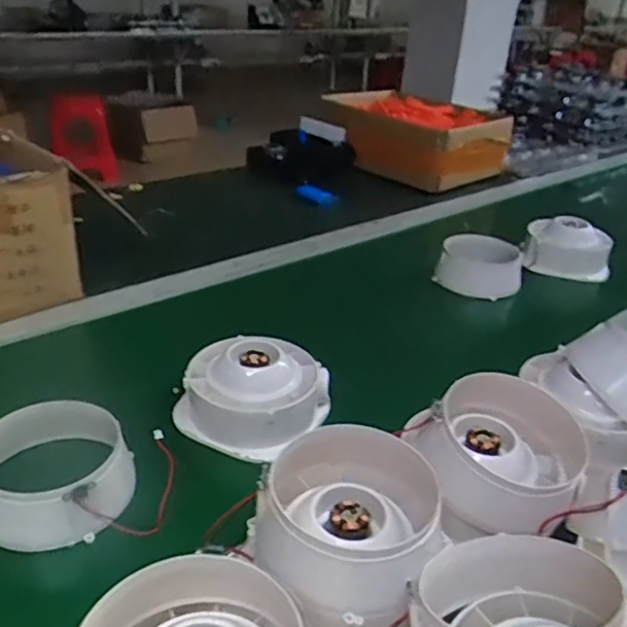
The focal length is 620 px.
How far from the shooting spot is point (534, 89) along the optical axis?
1.640 m

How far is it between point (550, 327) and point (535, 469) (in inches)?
19.90

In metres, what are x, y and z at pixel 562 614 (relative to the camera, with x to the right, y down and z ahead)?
(0.159, 0.192, 0.396)

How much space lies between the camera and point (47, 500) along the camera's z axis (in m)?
0.461

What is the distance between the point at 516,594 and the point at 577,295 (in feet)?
2.129

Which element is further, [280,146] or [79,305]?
[280,146]

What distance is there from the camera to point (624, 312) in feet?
2.998

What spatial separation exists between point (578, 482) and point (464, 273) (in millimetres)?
476

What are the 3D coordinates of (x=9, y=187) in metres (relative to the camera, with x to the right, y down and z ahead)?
(-0.329, -0.136, 0.670)

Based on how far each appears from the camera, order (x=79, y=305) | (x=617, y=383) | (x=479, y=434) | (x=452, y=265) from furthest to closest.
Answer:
(x=452, y=265) → (x=79, y=305) → (x=617, y=383) → (x=479, y=434)

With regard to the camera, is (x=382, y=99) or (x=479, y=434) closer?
(x=479, y=434)

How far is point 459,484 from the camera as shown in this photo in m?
0.460

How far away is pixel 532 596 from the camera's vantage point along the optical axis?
0.402 metres

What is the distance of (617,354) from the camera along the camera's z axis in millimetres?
580

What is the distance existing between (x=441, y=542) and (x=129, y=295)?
0.514 meters

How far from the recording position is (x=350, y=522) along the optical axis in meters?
0.422

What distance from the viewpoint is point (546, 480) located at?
1.642ft

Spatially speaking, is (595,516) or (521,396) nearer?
(595,516)

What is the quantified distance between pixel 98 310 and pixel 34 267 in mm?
87

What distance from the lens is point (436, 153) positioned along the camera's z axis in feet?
3.936

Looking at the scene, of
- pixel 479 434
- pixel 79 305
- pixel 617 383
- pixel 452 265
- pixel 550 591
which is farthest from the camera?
pixel 452 265

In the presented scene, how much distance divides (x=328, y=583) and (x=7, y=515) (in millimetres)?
254

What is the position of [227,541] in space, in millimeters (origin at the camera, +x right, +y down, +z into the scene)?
(-61, 160, 437)
